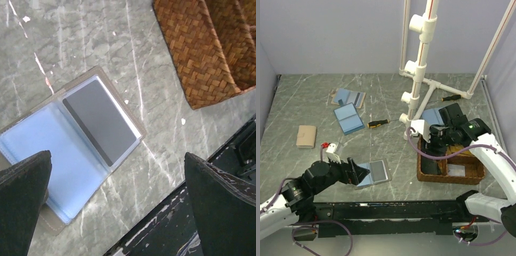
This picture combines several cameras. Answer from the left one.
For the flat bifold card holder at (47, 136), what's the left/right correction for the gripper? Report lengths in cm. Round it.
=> left: 7 centimetres
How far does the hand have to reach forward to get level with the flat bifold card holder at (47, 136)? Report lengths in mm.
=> approximately 49 millimetres
